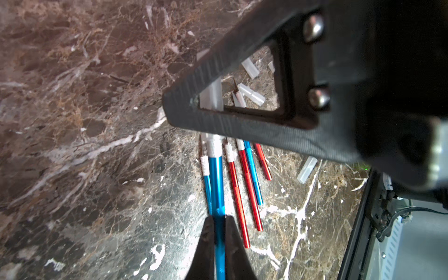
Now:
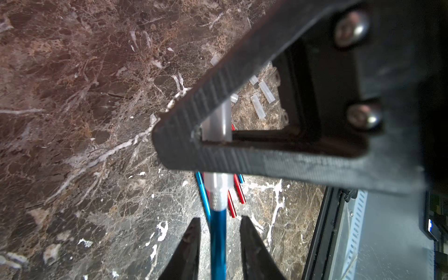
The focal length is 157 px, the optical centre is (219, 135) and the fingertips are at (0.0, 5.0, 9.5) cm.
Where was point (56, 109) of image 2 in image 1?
[42, 86]
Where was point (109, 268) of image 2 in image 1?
out of view
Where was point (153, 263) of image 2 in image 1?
out of view
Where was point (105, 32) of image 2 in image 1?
[116, 2]
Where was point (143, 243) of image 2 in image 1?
[130, 271]
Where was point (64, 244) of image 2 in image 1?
[26, 264]
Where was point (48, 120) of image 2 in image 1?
[29, 99]
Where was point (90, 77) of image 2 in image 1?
[91, 53]
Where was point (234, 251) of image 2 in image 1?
out of view
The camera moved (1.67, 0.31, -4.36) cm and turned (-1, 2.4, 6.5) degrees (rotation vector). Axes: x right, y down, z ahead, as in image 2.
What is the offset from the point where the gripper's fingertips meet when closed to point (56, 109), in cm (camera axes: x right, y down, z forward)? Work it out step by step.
Match in image 1: (42, 86)
Lens distortion: small
Without the rotation = (42, 86) rotated by (1, -2.4, -6.5) degrees = (20, 102)
Parallax in x = 20 - 56 = -36 px
Pixels from centre = 20 - 219 = -199 px
Depth = (focal length * move right - pixels from centre * move ahead) / parallax = (157 * 1.67 - (-199) * (-4.36)) / (-36) = (262.19 - 867.64) / (-36) = -605.45 / (-36) = 16.8 cm
Right of the camera = (x - centre x) * depth / focal length = (56 - 219) * 16.8 / 157 = -17.4 cm
Down from the camera = (y - centre y) * depth / focal length = (109 - 135) * 16.8 / 157 = -2.8 cm
Offset = (right, down, depth) - fingertips = (-17.4, -2.8, 16.8) - (0.0, 5.0, 9.5) = (-17.4, -7.8, 7.3) cm
Would the fingertips close on that exact spot? no
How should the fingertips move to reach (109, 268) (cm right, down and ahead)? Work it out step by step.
Match in image 1: out of view, so can't triangulate
Depth by eye ~ 16.9 cm
Right of the camera ~ -11.9 cm
Down from the camera ~ 13.4 cm
Offset = (right, down, depth) - fingertips = (-11.9, 13.4, 16.9) - (0.0, 5.0, 9.5) = (-11.9, 8.4, 7.4) cm
Would the fingertips close on that exact spot? no
